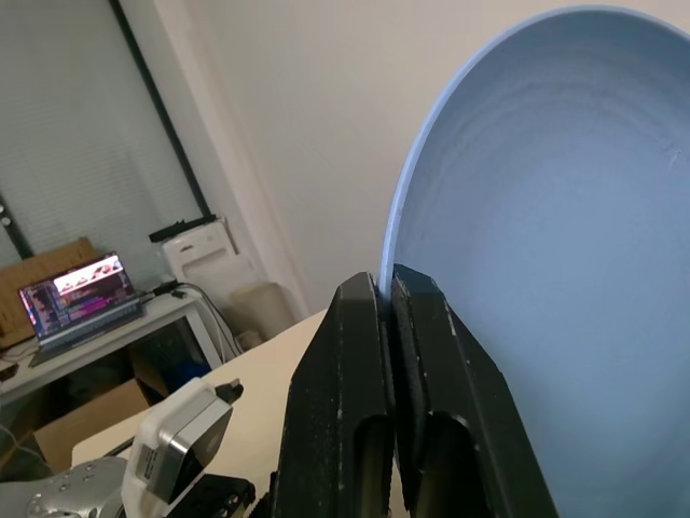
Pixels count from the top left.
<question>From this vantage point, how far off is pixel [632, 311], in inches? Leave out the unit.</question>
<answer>5.5</answer>
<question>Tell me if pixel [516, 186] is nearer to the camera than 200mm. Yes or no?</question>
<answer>yes</answer>
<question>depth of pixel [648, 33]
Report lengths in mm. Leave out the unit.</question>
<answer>134</answer>
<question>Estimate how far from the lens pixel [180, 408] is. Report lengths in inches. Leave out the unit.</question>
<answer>7.9</answer>
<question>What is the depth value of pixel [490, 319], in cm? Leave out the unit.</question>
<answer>12.3</answer>
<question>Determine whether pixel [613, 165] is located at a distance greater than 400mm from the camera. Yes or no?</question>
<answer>no</answer>
